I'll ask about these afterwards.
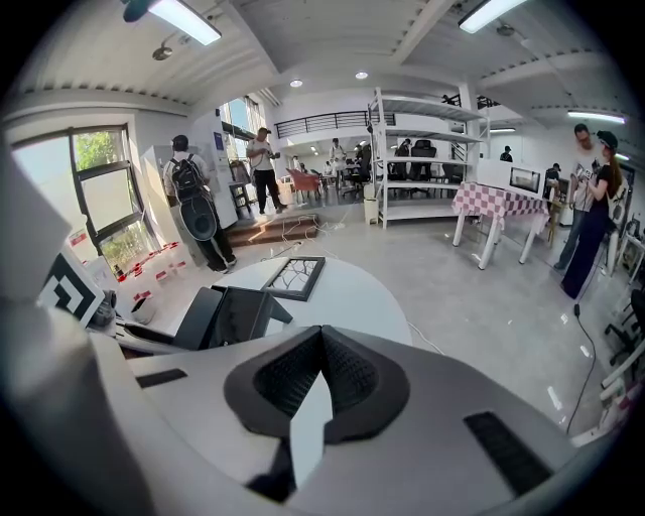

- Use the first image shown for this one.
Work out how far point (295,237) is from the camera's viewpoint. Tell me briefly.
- 225 cm.
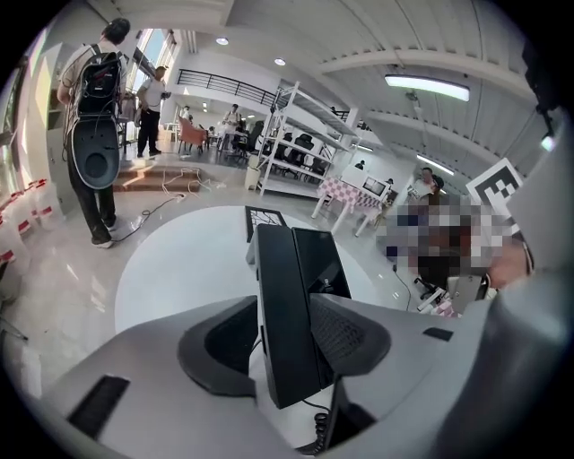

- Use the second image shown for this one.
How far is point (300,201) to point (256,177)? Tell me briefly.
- About 104 cm.
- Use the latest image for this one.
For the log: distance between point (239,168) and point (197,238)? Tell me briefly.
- I'd say 266 cm.
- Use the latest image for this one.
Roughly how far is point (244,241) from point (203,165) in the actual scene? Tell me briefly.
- It comes to 250 cm.
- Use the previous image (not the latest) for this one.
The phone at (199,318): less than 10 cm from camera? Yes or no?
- No.
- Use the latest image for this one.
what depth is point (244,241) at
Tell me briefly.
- About 29 cm from the camera.
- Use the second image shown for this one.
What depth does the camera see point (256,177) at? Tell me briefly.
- Its depth is about 237 cm.
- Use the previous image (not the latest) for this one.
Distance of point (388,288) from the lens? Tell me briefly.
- The depth is 121 cm.
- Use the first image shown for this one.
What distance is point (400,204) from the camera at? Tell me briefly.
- It's roughly 256 cm from the lens.
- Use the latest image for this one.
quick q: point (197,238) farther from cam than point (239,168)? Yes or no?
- No.
